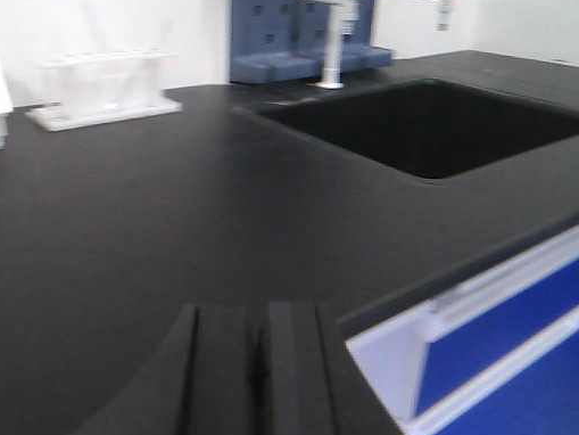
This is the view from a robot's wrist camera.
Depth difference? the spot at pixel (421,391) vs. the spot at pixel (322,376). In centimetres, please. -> 52.8cm
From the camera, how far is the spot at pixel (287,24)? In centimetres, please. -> 118.9cm
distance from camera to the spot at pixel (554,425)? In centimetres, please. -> 99.3cm
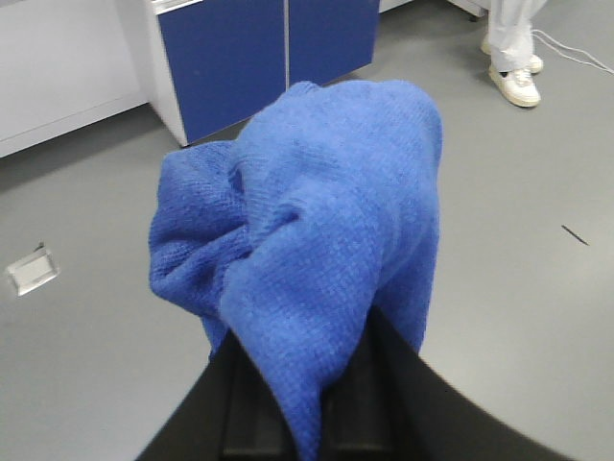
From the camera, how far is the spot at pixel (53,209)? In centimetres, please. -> 148.6cm
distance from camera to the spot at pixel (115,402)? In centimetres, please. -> 109.5cm
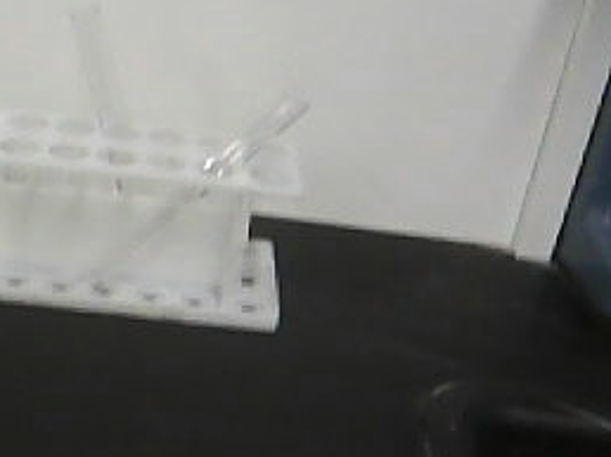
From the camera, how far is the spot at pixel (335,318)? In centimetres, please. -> 73.6cm
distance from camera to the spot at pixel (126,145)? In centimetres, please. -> 68.2cm
